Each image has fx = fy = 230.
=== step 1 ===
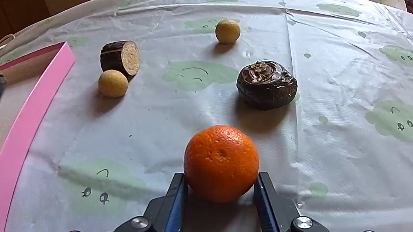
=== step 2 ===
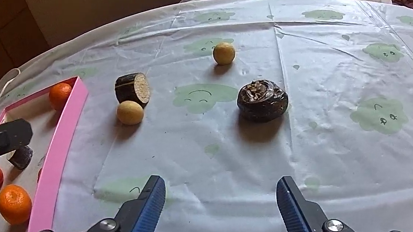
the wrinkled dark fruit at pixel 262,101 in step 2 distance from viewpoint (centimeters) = 18.0
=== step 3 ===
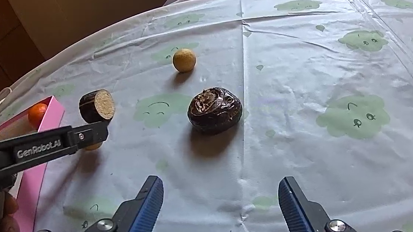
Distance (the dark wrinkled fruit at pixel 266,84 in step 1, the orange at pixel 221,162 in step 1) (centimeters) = 7.1
